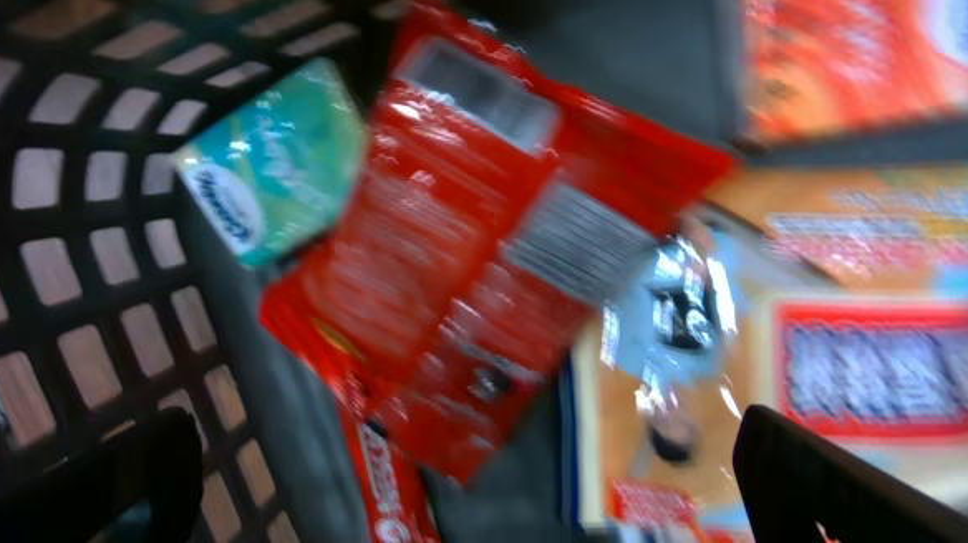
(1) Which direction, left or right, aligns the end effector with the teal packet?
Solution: Left
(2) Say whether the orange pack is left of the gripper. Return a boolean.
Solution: False
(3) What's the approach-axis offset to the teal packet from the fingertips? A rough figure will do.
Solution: 113 mm
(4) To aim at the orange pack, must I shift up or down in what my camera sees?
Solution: Up
